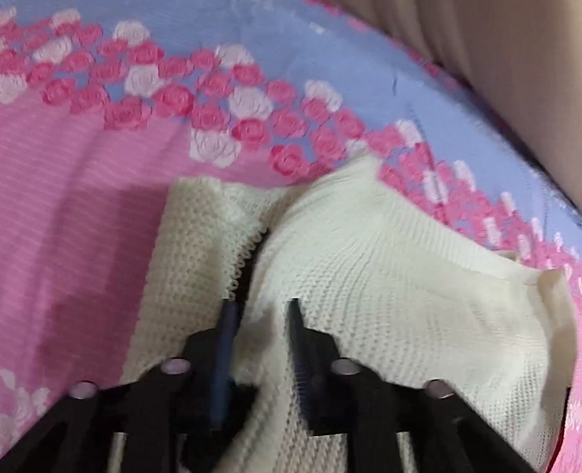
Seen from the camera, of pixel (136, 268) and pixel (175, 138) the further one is pixel (175, 138).
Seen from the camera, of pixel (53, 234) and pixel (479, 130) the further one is pixel (479, 130).
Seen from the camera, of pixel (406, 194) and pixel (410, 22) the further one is pixel (410, 22).
